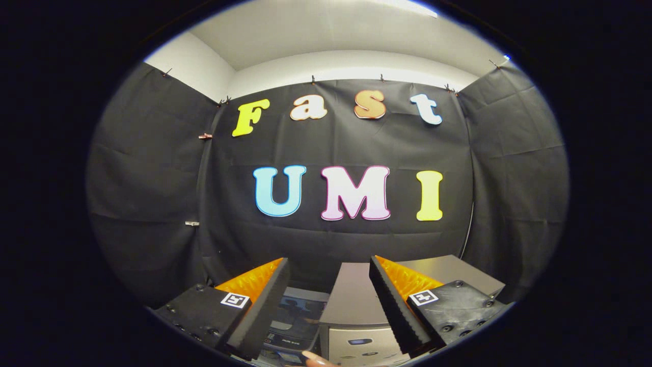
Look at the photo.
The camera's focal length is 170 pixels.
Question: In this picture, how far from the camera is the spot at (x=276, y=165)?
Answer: 927 mm

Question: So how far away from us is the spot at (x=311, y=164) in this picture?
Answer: 892 mm

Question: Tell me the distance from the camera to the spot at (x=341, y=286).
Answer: 331 mm

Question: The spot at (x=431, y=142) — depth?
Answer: 792 mm

